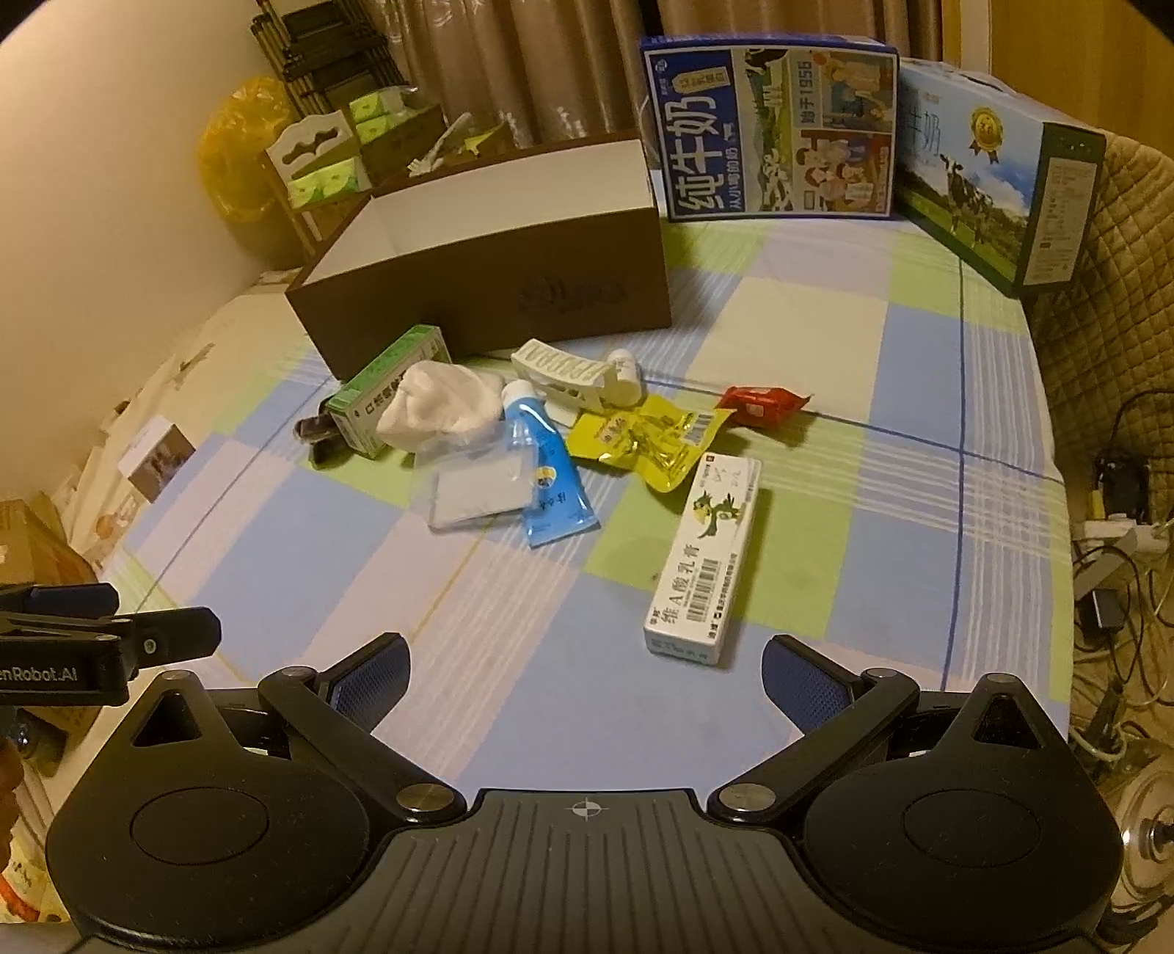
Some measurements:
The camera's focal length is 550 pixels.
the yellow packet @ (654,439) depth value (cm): 36.1
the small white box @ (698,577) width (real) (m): 0.039
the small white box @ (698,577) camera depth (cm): 28.3
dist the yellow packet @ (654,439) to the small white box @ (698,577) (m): 0.114
